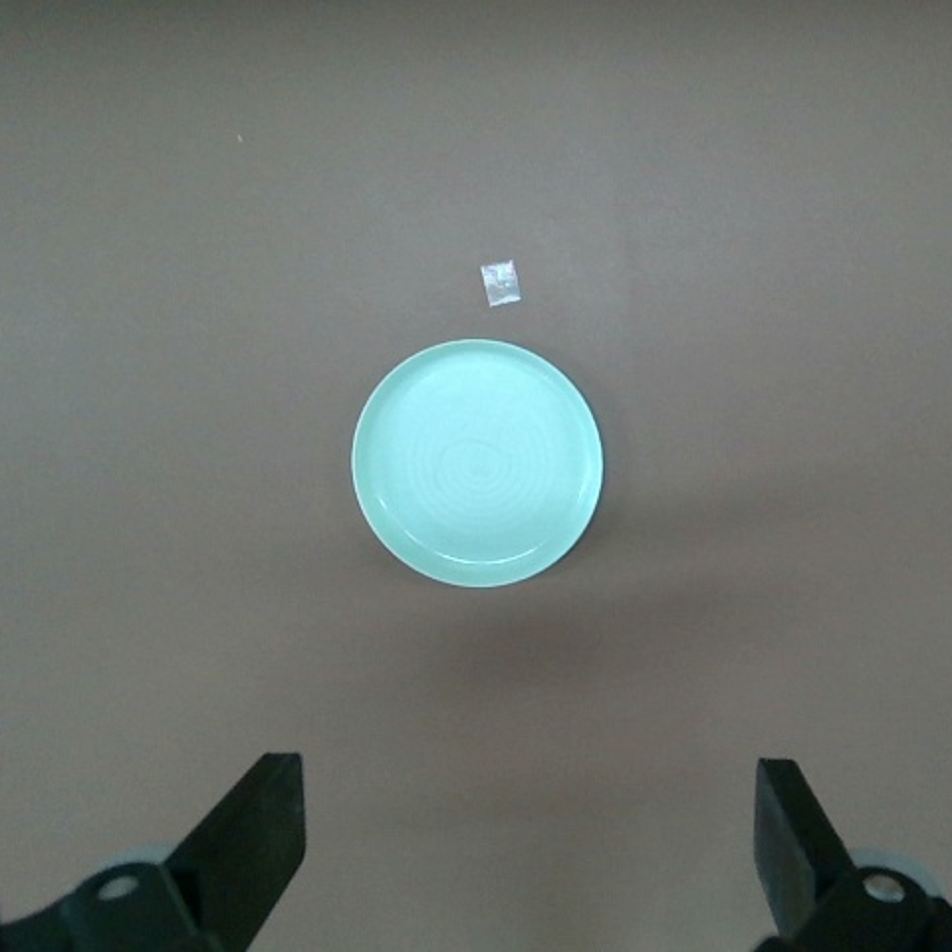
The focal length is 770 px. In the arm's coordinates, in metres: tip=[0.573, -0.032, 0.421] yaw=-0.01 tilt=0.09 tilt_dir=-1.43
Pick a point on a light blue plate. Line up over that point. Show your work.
Light blue plate: at (476, 457)
Where the gripper would land: (559, 467)
Gap right in the picture ≈ -0.062 m
Gap up in the picture ≈ 0.008 m
Picture right, in the arm's axes = (cos(yaw), sin(yaw)) = (cos(-0.01), sin(-0.01)) = (1.000, -0.010)
Picture up, in the arm's axes = (-sin(yaw), cos(yaw)) = (0.010, 1.000)
Move = gap right × picture right + gap up × picture up = -0.062 × (1.000, -0.010) + 0.008 × (0.010, 1.000) = (-0.062, 0.009) m
New position = tip + move = (0.573, -0.032) + (-0.062, 0.009) = (0.511, -0.023) m
Length of the move = √((-0.062)² + 0.009²) = 0.063 m
Lined up before the move (within 0.02 m)? 0.063 ≥ 0.02, so no
